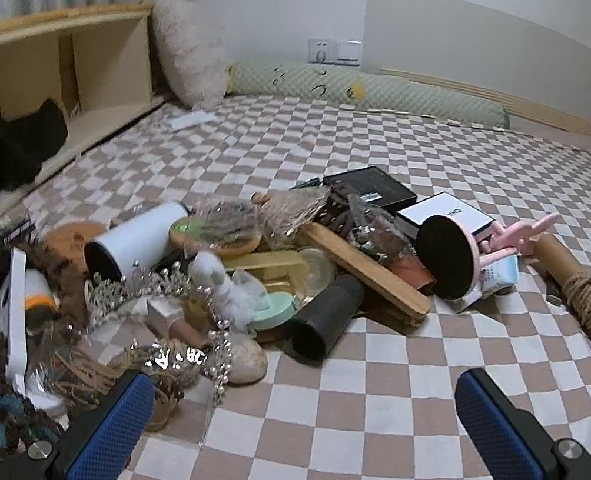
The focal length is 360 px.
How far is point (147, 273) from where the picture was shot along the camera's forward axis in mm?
358

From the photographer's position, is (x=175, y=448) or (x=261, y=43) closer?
(x=175, y=448)

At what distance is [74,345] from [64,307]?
0.037m

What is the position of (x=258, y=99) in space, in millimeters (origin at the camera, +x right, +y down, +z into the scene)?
(-110, -415, 1003)

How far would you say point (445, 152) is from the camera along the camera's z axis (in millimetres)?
781

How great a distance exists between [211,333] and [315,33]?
1066 mm

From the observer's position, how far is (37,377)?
0.748 ft

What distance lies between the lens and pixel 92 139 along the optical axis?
2.152 feet

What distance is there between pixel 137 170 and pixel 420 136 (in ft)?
2.184

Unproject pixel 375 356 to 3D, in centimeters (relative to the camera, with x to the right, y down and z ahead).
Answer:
(7.4, 10.7, 31.8)

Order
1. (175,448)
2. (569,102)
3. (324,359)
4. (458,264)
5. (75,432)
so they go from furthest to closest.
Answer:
(569,102) > (458,264) > (324,359) > (175,448) > (75,432)

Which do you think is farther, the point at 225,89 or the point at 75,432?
the point at 225,89

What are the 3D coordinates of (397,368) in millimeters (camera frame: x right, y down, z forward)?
(93, 115, 303)

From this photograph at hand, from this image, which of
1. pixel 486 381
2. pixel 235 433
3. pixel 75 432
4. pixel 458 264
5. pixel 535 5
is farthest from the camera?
pixel 535 5

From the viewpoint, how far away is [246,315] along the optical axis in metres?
0.311

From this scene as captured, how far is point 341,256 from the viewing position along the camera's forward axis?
0.375 m

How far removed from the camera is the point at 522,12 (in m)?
0.862

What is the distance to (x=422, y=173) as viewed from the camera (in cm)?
65.0

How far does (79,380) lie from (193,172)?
1.403ft

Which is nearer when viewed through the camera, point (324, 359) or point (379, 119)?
point (324, 359)

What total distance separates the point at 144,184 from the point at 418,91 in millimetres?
852

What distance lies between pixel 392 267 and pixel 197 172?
0.372 metres

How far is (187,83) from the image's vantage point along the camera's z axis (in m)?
0.863
